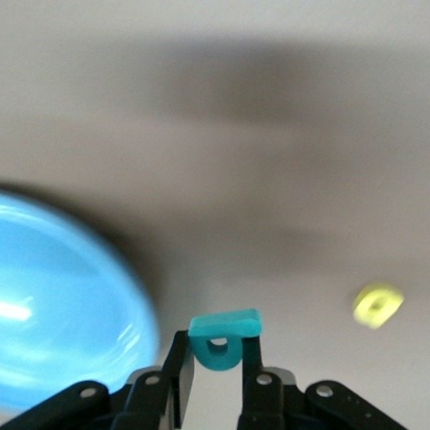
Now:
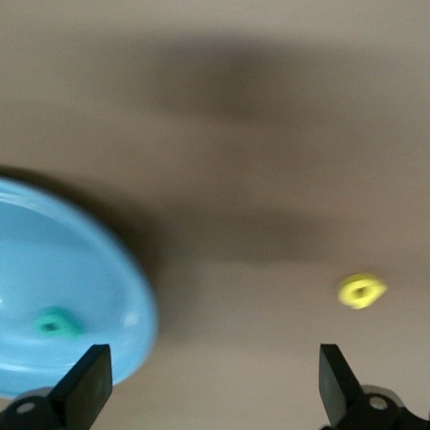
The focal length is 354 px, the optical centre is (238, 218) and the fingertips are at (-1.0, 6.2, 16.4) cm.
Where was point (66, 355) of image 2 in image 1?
[68, 372]
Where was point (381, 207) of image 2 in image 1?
[398, 214]
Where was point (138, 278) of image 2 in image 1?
[139, 295]
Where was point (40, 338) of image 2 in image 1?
[43, 353]
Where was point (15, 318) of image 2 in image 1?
[21, 332]
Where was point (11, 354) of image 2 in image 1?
[16, 367]
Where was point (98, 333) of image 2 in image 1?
[99, 353]
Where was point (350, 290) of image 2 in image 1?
[366, 306]
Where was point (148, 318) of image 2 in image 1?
[149, 337]
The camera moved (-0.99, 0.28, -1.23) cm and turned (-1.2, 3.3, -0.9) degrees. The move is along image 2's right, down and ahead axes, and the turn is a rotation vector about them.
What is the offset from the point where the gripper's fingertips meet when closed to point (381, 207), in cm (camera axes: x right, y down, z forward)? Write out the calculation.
In image 1: (398, 214)
Lens distortion: small
With the camera's turn undone = (398, 214) rotated by (1.2, -3.3, 0.9) degrees = (374, 209)
Parallax in x = 374 - 381 = -7 px, too small to triangulate
Estimated depth ≈ 22.4 cm
Right of the camera = (x - centre x) · depth / focal length = (381 - 238) · 22.4 / 354 = 9.0 cm
Down from the camera = (y - centre y) · depth / focal length = (207 - 218) · 22.4 / 354 = -0.7 cm
Offset = (right, down, depth) - fingertips = (9.0, -0.7, 22.4) - (-1.0, 6.2, 16.4) = (10.0, -6.9, 6.0) cm
If I closed now, would that point be between the fingertips? no
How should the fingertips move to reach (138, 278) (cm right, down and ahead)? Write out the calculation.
In image 1: (139, 295)
Lens distortion: small
With the camera's turn undone = (139, 295) rotated by (1.2, -3.3, 0.9) degrees = (116, 287)
Parallax in x = 116 - 138 = -22 px
Pixels from centre = 116 - 238 = -122 px
Depth = (focal length · move right - pixels from centre · move ahead) / parallax = (354 · (-0.99) - (-122) · (-1.23)) / (-22) = (-350.46 - 150.06) / (-22) = -500.52 / (-22) = 22.8 cm
Right of the camera = (x - centre x) · depth / focal length = (138 - 238) · 22.8 / 354 = -6.4 cm
Down from the camera = (y - centre y) · depth / focal length = (278 - 218) · 22.8 / 354 = 3.9 cm
Offset = (right, down, depth) - fingertips = (-6.4, 3.9, 22.8) - (-1.0, 6.2, 16.4) = (-5.4, -2.3, 6.4) cm
If I closed now, would that point be between the fingertips? no
